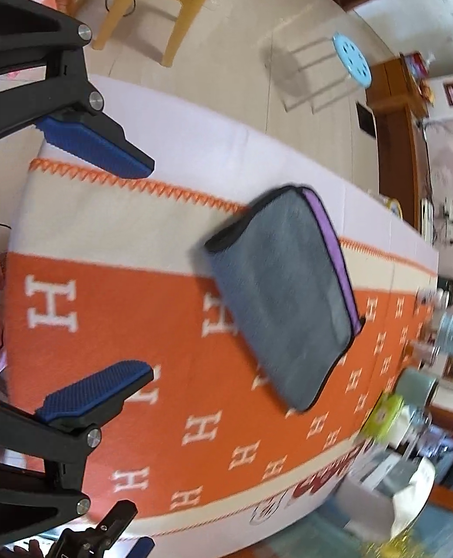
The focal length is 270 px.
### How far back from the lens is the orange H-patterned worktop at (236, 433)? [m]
0.329 m.

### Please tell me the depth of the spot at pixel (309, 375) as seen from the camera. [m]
0.365 m.

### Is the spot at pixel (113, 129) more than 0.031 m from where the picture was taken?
Yes.

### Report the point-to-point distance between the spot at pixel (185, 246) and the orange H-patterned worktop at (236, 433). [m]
0.263 m.

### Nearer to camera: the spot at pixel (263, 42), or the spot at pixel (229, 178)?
The spot at pixel (229, 178).

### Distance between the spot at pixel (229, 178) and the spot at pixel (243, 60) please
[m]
1.331 m.

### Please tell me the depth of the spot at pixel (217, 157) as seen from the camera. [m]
0.262 m.

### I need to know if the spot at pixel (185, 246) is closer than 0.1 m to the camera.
No.

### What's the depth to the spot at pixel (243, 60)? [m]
1.079 m.

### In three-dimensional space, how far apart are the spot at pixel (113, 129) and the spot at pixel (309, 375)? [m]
0.383 m.

